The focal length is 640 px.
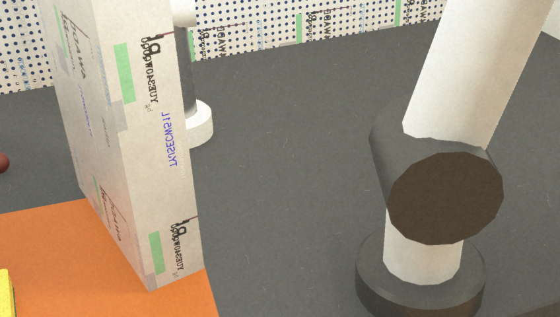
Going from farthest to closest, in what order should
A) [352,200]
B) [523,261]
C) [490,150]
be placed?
[490,150]
[352,200]
[523,261]

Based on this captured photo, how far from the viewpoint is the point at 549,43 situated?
3.308ft

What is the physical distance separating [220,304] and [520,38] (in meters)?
0.325

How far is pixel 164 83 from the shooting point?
48.5cm

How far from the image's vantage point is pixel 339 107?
0.851m

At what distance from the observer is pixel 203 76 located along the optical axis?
0.948 metres

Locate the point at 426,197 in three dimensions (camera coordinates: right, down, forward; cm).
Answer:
(10.4, 2.7, 45.5)

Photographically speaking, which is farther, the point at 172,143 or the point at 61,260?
the point at 61,260

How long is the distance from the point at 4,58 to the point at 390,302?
2.361 feet

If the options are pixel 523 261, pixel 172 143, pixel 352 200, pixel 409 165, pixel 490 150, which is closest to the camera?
pixel 409 165

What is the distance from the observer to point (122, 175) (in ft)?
1.682

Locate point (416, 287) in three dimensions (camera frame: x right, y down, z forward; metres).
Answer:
(0.110, 0.104, 0.517)

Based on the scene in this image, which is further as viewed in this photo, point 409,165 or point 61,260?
point 61,260

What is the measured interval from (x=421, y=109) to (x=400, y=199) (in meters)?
0.065

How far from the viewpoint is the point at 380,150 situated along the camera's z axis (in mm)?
491

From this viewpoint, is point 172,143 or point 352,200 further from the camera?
point 352,200

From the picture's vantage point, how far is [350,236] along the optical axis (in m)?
0.629

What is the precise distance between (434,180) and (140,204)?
0.236 m

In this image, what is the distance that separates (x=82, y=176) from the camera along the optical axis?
67.6 centimetres

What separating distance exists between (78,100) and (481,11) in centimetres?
35.0

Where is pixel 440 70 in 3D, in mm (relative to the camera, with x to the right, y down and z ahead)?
(109, -60, 434)

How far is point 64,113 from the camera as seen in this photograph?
0.648 m

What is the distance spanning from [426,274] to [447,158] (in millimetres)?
120
